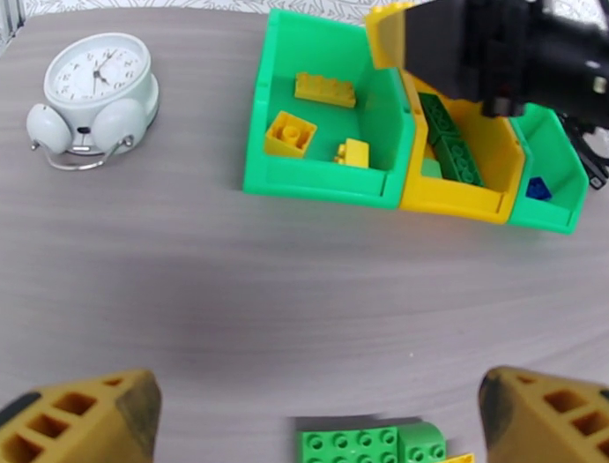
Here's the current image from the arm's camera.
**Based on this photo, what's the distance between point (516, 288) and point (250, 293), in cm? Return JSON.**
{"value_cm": 25.2}

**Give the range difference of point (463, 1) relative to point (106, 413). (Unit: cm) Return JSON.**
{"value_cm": 7.7}

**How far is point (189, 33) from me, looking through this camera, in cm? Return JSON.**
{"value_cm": 37.6}

